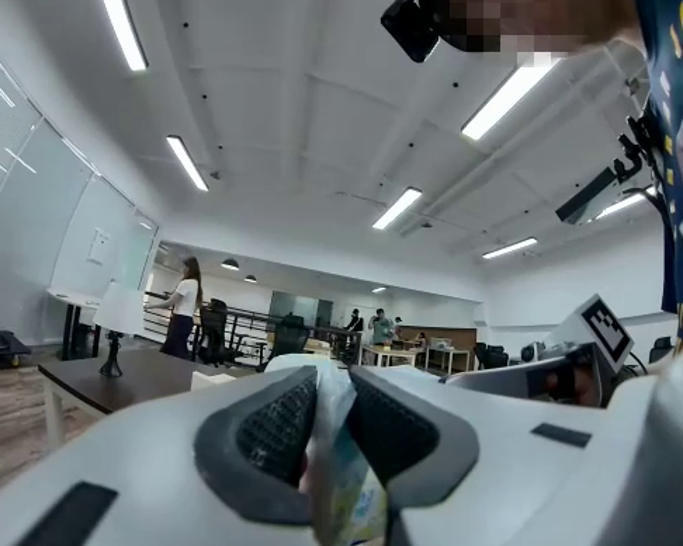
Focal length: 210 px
Q: What's the range from the camera to the spot at (360, 143)?
A: 9.5 ft.
Q: What's the range from the camera to the spot at (165, 222)?
A: 12.1 ft.
Q: What's the range from the camera to the spot at (305, 246)?
A: 15.0 ft.
Q: What's the range from the camera to the spot at (347, 271)?
A: 15.3 ft.
Q: What's the range from the camera to the spot at (371, 143)?
A: 9.4 ft.
Q: What's the range from the camera to the spot at (231, 358)?
A: 8.3 ft.
Q: How far is the spot at (371, 143) located from the spot at (305, 246)?
A: 8.2 ft.
